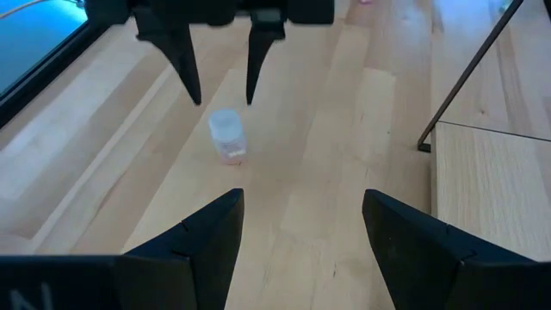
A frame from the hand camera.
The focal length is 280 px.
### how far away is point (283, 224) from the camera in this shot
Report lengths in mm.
Around 284 mm.

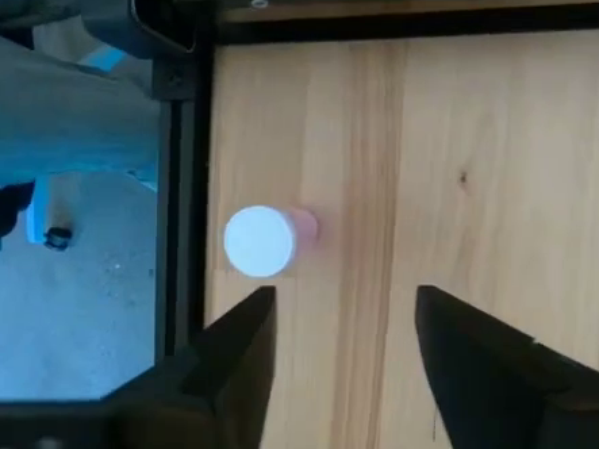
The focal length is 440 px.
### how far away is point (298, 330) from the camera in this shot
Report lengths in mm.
Around 221 mm.

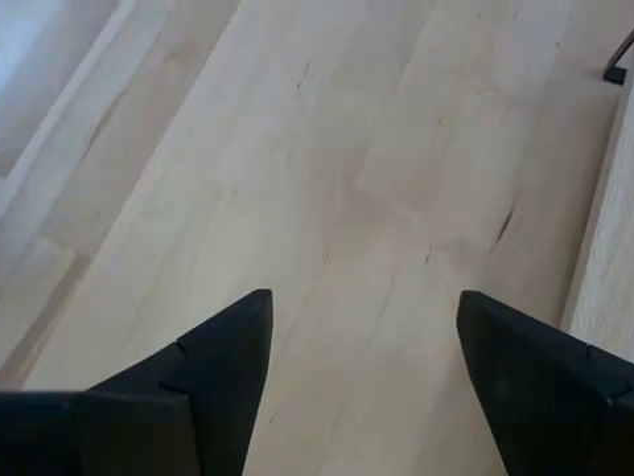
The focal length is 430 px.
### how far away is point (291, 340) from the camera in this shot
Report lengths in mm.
Around 261 mm.

